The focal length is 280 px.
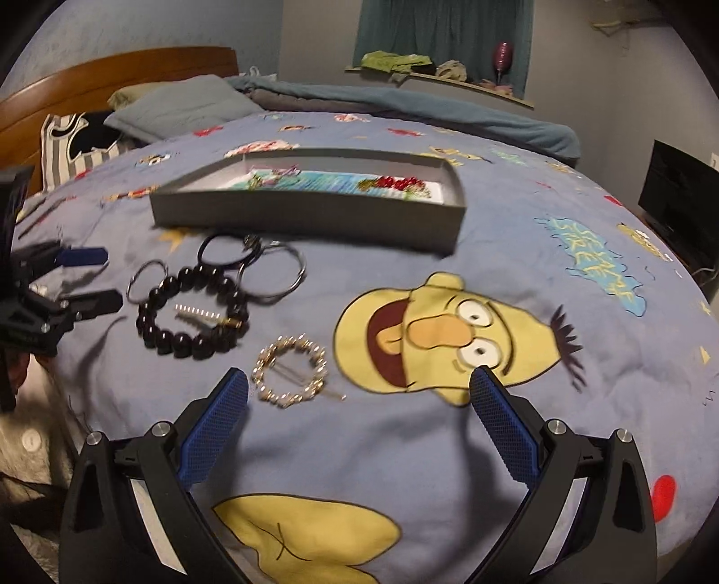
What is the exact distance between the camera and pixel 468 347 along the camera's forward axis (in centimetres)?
13.7

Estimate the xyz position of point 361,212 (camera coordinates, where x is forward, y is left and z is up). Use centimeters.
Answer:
(18.0, -0.4, 5.5)

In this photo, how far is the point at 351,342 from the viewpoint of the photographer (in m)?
0.14

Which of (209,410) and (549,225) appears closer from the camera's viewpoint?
(209,410)

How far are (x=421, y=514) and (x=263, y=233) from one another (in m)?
0.21

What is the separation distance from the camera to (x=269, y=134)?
662 millimetres

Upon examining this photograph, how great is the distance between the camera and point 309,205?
0.18 metres

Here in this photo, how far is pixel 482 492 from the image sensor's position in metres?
0.09

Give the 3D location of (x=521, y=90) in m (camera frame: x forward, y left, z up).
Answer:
(1.497, -1.377, 1.696)

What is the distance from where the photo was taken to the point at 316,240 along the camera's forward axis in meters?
0.20

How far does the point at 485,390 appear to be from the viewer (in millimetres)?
93

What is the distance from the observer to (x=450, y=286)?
6.50 inches

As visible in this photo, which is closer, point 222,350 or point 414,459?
point 414,459

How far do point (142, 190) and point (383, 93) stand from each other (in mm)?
1126

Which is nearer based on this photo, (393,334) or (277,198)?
(393,334)

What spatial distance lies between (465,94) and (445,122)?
124.7 cm

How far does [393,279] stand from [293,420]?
102mm

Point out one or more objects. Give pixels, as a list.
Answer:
- pearl ring (290, 370)
